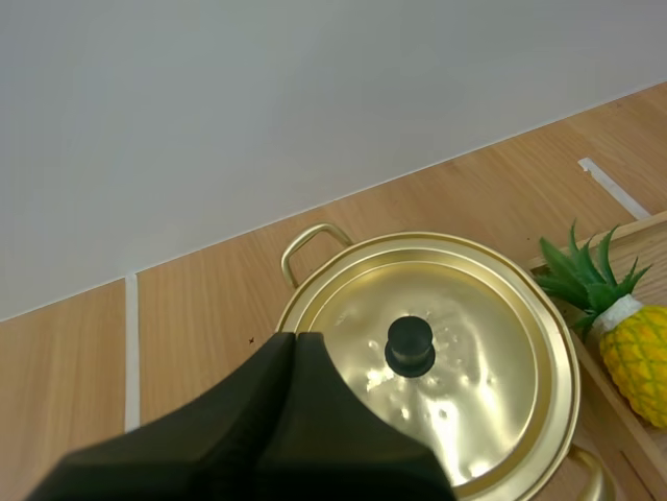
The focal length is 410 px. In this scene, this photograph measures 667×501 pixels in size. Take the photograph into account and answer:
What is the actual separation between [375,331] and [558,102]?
311mm

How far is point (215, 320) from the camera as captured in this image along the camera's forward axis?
14.72 inches

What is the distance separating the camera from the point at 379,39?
303mm

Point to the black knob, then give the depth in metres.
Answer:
[410,344], 0.220 metres

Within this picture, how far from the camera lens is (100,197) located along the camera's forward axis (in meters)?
0.339

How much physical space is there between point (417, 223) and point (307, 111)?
149 millimetres

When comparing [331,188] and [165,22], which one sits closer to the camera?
[165,22]

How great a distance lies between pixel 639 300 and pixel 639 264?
0.033 metres

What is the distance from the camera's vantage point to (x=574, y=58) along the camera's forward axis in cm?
36.5

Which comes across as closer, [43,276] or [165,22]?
[165,22]

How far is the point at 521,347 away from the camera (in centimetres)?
23.3

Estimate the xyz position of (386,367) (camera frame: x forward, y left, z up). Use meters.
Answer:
(0.238, -0.026, -0.070)

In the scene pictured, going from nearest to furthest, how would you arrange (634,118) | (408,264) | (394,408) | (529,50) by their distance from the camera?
(394,408) < (408,264) < (529,50) < (634,118)

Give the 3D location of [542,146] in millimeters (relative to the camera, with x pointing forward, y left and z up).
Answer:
(425, -213, 108)

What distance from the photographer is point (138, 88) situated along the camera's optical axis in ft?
0.925

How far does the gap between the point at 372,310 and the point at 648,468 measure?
182 mm

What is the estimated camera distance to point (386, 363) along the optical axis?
0.239 metres

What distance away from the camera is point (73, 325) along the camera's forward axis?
40.4 cm
